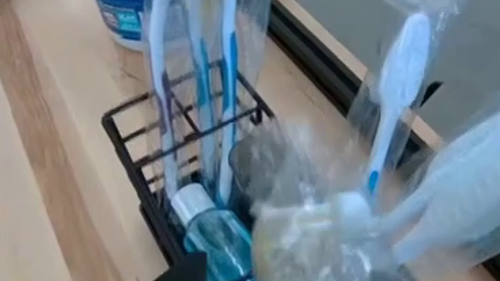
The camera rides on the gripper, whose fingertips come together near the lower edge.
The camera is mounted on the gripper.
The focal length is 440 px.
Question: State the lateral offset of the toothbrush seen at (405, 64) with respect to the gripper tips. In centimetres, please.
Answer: Looks like 5 cm to the right.

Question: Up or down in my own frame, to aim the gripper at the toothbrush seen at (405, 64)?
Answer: Go up.

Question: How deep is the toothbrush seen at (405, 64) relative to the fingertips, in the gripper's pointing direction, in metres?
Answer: The toothbrush seen at (405, 64): 0.05 m.

